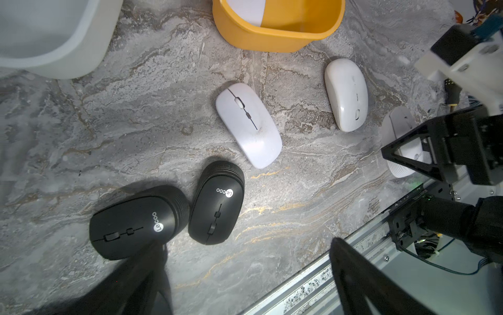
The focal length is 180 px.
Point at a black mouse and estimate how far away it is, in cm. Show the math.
Pixel: (217, 205)
Endpoints: (195, 197), (240, 209)
Size in pixels = √((240 - 195)² + (209 - 197)²) = 47 px
True size ≈ 5.6 cm
Distance = focal length · true size / size in pixels = 180 · 5.6 / 47 = 21.4 cm
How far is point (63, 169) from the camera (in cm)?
18.2
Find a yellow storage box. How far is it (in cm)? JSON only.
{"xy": [297, 22], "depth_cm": 26.8}
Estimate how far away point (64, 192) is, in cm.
18.3
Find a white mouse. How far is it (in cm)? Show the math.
Pixel: (243, 113)
Endpoints: (227, 88), (274, 159)
Size in pixels = √((274 - 227)² + (159 - 88)²) = 85 px
True size ≈ 10.6 cm
Distance = focal length · true size / size in pixels = 180 · 10.6 / 85 = 22.4 cm
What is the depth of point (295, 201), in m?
0.274
